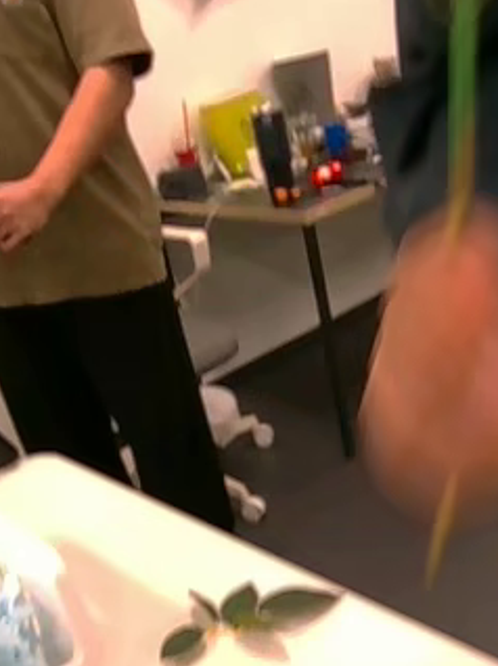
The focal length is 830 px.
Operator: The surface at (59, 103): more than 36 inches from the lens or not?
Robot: Yes.
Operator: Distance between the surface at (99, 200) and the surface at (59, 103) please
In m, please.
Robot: About 0.149 metres.
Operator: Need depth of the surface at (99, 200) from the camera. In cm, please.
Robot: About 135.8 centimetres.
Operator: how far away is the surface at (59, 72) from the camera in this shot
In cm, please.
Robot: About 131.8 centimetres.
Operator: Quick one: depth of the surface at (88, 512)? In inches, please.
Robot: About 35.6 inches.
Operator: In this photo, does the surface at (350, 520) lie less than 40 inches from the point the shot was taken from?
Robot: No.
